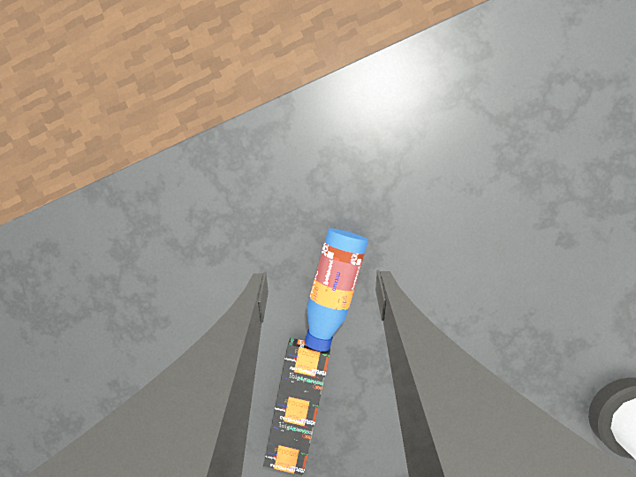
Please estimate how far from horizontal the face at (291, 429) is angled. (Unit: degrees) Roughly 0 deg.
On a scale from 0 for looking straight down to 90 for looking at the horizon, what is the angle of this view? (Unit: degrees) Roughly 9 deg.
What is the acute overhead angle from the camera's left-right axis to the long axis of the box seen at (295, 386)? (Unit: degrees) Roughly 79 deg.
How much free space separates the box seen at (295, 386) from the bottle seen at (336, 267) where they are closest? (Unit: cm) Roughly 0.8 cm.
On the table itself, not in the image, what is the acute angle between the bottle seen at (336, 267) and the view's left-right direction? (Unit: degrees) Roughly 75 deg.
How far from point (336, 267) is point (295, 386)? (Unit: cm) Roughly 15.7 cm.
